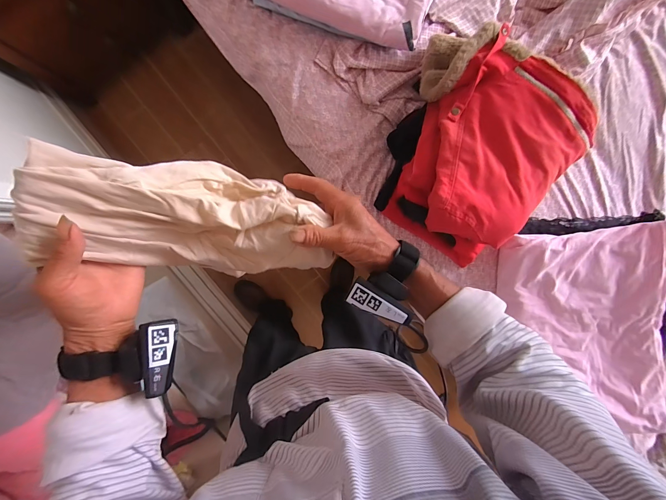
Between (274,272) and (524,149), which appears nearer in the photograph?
(524,149)

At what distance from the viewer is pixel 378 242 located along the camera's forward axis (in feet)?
1.050

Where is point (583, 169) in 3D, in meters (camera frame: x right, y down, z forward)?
(0.612, -0.196, 0.735)

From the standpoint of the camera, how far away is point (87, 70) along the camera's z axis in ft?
3.404

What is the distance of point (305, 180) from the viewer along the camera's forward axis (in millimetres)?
348

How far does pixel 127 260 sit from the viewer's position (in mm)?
303

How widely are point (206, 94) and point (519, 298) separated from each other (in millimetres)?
1274

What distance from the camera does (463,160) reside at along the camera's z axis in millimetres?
574

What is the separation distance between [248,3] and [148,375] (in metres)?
0.775

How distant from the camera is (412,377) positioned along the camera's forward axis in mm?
429

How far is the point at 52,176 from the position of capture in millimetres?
242

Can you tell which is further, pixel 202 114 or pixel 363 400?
pixel 202 114

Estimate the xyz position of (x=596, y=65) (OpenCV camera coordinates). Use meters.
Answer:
(0.607, -0.424, 0.692)

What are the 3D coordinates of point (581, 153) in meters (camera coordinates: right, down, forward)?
(0.482, -0.187, 0.583)

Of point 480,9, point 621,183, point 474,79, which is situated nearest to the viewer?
point 474,79

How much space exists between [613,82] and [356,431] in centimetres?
94.4

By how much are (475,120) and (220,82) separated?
1001 mm

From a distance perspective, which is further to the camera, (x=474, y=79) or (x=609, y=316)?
(x=609, y=316)

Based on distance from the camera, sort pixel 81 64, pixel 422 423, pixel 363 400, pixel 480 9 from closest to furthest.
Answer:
pixel 422 423
pixel 363 400
pixel 480 9
pixel 81 64

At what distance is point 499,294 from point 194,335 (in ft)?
3.487

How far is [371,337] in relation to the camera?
543mm

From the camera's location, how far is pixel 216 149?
4.106ft

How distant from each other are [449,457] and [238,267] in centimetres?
27.3
